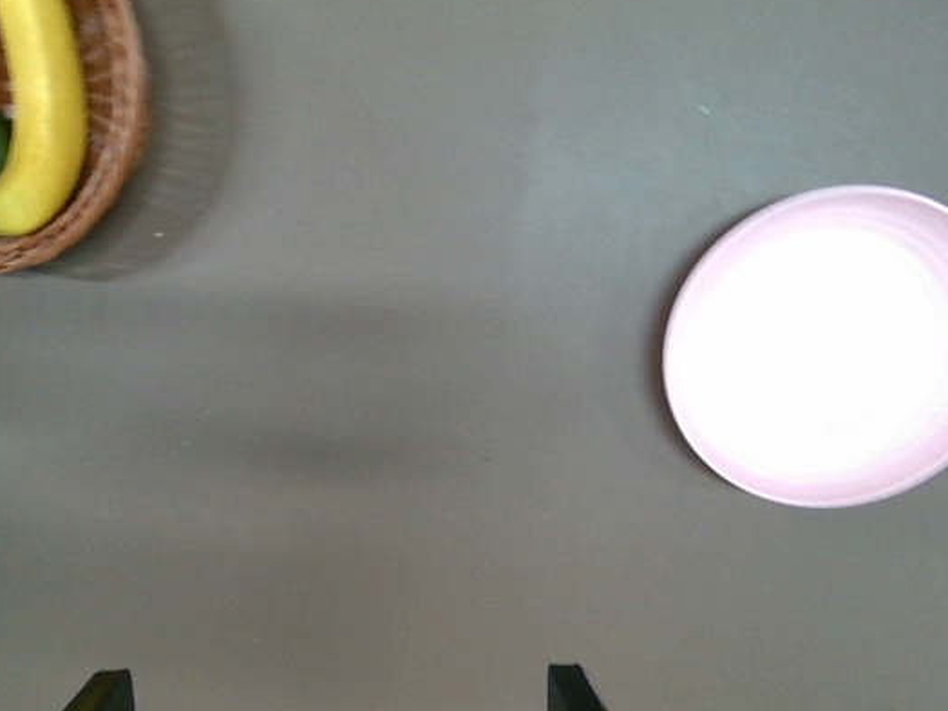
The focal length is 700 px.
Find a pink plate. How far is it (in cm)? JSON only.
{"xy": [815, 331], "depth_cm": 43.6}
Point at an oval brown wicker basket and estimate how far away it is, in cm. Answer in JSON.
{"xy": [116, 82], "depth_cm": 41.8}
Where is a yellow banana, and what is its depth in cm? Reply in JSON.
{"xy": [35, 181], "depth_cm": 44.4}
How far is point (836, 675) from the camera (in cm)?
49.4
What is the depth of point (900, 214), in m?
0.407
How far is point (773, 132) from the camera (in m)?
0.421
